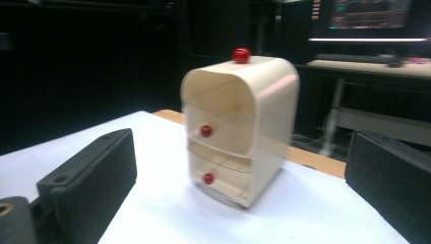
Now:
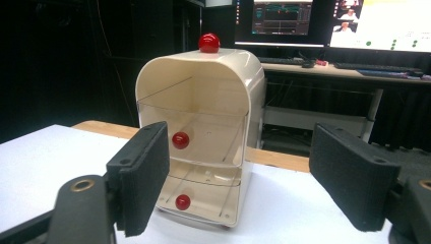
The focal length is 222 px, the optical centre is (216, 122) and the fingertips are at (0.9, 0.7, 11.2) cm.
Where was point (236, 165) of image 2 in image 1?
[247, 155]
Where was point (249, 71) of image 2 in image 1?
[267, 81]
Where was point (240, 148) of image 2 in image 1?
[253, 144]
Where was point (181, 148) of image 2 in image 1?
[206, 137]
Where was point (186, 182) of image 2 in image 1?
[213, 164]
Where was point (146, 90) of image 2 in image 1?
[191, 92]
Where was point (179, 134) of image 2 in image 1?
[206, 126]
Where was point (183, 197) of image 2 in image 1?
[210, 175]
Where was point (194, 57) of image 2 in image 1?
[223, 69]
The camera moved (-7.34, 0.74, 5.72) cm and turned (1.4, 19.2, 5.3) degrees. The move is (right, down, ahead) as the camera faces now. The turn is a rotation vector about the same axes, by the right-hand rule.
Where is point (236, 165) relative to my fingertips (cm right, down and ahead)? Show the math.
Match in image 1: (247, 155)
Lens distortion: small
Without the rotation = (247, 155) rotated by (-1.4, -19.2, -5.3) degrees = (175, 161)
Shift in x = 175 − 236 = -61 px
Pixels from centre = 175 − 216 = -41 px
Depth = (focal length × move right − pixels from centre × move ahead) ÷ shift = (222 × (-7.34) − (-41) × 5.72) ÷ (-61) = (-1629.48 − (-234.52)) ÷ (-61) = -1394.96 ÷ (-61) = 22.9 cm
Right of the camera = (x − centre x) × depth ÷ focal length = (236 − 216) × 22.9 ÷ 222 = 2.1 cm
Down from the camera = (y − centre y) × depth ÷ focal length = (165 − 122) × 22.9 ÷ 222 = 4.4 cm
From the fingertips = (right, down, depth) − fingertips = (2.1, 4.4, 22.9) − (0.9, 0.7, 11.2) = (1.2, 3.7, 11.7) cm
Is that point where the fingertips would close? no
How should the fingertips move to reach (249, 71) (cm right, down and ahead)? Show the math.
Match in image 1: (267, 81)
Lens distortion: small
Without the rotation = (267, 81) rotated by (-1.4, -19.2, -5.3) degrees = (188, 86)
Shift in x = 188 − 249 = -61 px
Pixels from centre = 188 − 216 = -28 px
Depth = (focal length × move right − pixels from centre × move ahead) ÷ shift = (222 × (-7.34) − (-28) × 5.72) ÷ (-61) = (-1629.48 − (-160.16)) ÷ (-61) = -1469.32 ÷ (-61) = 24.1 cm
Right of the camera = (x − centre x) × depth ÷ focal length = (249 − 216) × 24.1 ÷ 222 = 3.6 cm
Down from the camera = (y − centre y) × depth ÷ focal length = (71 − 122) × 24.1 ÷ 222 = -5.5 cm
From the fingertips = (right, down, depth) − fingertips = (3.6, -5.5, 24.1) − (0.9, 0.7, 11.2) = (2.7, -6.2, 12.9) cm
Is that point where the fingertips would close? no
